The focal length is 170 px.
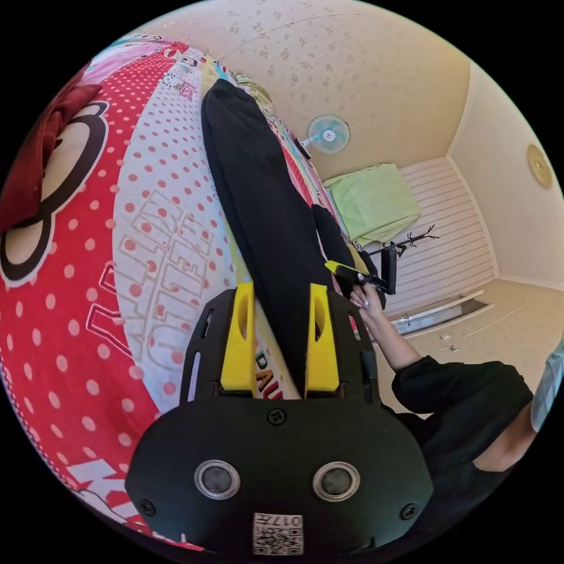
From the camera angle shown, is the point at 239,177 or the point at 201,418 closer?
the point at 201,418

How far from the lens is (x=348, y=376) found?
65 mm

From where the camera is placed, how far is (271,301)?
0.188 metres

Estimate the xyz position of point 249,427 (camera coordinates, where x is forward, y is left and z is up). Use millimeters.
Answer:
(42, 11, -46)

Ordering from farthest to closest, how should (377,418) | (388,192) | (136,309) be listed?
(388,192) → (136,309) → (377,418)

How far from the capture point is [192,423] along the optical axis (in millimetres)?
41

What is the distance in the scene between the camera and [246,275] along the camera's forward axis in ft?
0.604

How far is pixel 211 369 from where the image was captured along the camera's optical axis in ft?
0.218

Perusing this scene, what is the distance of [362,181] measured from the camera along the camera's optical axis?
1.826 meters

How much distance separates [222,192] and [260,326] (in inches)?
6.60

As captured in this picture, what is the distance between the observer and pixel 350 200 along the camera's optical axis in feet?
6.335

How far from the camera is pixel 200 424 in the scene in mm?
41

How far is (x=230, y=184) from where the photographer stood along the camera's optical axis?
0.180 metres

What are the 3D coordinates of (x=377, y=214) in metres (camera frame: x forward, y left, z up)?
(1.834, -1.217, 0.963)

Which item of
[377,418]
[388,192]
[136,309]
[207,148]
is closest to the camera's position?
[377,418]

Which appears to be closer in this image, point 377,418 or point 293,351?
point 377,418

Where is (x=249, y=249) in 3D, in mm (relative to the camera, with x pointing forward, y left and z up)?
(190, 41, 46)

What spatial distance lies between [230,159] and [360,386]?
291 millimetres

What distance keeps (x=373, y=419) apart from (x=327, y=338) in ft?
0.148

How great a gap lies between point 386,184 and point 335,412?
260.2 centimetres
